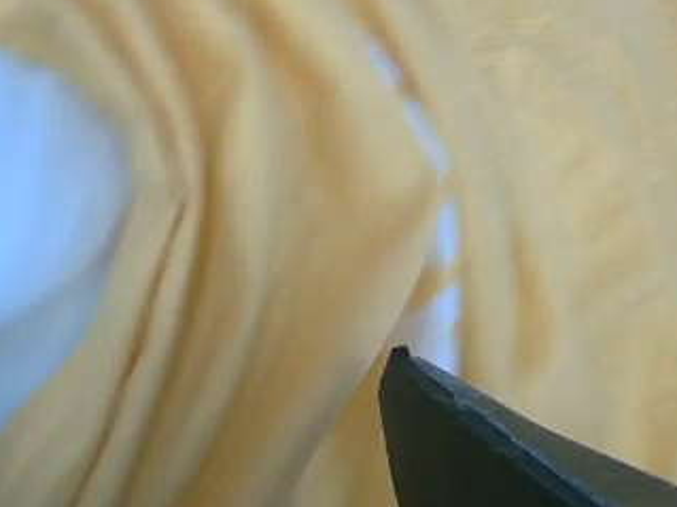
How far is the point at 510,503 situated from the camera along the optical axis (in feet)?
0.345

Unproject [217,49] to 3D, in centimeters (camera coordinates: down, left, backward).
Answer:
(-4.6, 2.8, -20.9)

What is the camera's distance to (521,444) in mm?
109

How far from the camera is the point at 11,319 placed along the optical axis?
16.0 centimetres

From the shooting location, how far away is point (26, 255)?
16.4 centimetres

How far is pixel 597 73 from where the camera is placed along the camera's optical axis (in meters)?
0.289

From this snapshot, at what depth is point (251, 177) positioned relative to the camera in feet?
0.651

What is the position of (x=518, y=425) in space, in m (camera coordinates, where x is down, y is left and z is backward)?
(0.021, -0.021, -0.117)

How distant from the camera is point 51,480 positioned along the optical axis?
15.6 cm

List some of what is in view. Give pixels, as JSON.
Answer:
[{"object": "pillowcase folds", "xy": [310, 253]}]

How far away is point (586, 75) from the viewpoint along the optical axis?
0.938 feet

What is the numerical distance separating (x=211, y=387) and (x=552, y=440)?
0.084 m
